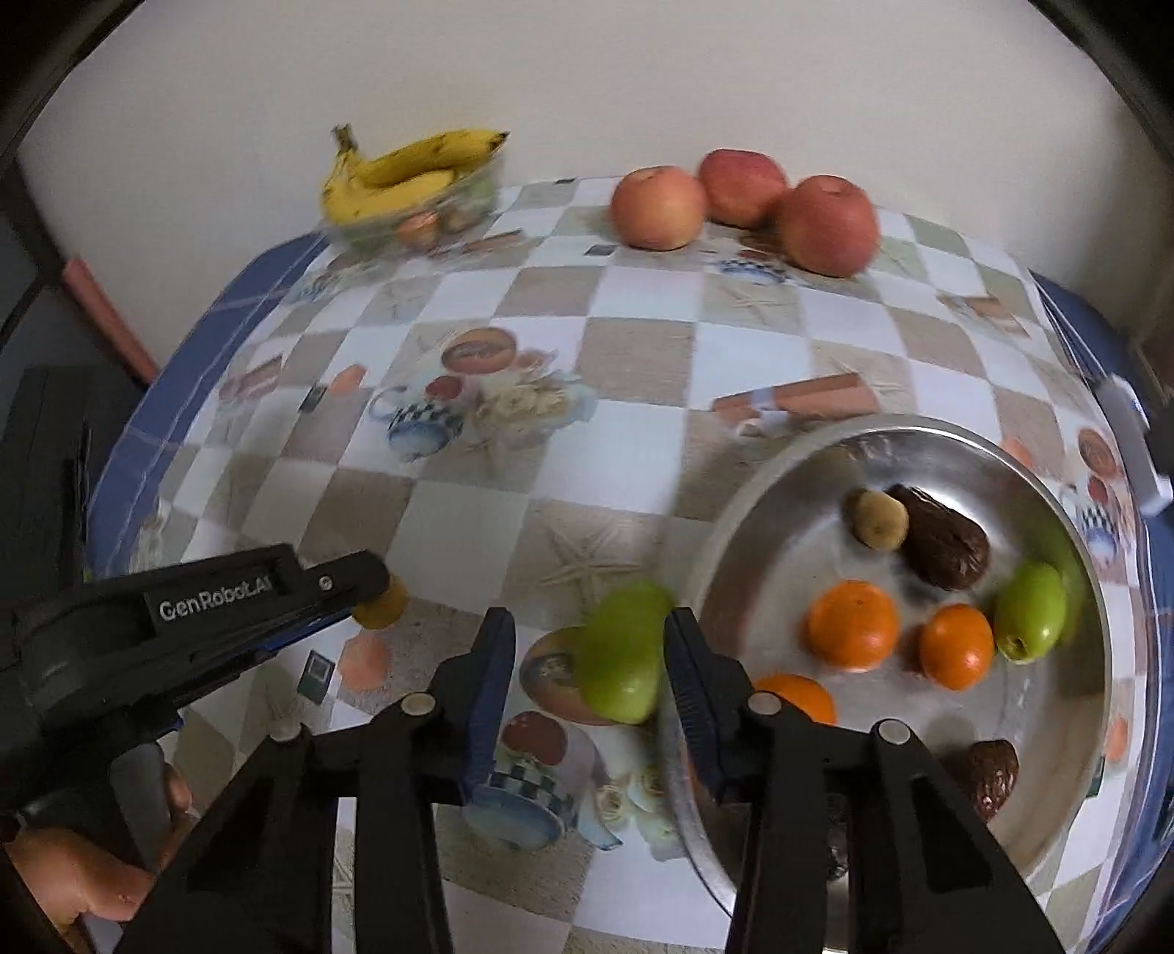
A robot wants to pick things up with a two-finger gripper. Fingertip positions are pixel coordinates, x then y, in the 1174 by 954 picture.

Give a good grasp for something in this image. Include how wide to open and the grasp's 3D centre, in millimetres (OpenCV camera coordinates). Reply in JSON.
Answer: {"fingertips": [[811, 571], [869, 699]], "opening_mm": 58, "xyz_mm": [100, 51, 150]}

